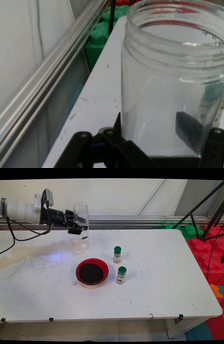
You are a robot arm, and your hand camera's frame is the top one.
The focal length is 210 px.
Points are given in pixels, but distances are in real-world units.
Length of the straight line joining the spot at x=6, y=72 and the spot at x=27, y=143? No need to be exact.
roughly 234 mm
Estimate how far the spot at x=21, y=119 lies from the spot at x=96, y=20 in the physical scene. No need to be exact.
roughly 581 mm
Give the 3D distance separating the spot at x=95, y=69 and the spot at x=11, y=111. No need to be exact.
roughly 237 mm
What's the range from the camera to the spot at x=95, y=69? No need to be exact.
roughly 594 mm
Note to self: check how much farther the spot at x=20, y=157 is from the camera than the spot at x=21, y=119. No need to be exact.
roughly 121 mm
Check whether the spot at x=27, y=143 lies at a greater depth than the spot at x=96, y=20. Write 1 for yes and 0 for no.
0
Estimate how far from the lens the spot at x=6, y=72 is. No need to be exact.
roughly 588 mm
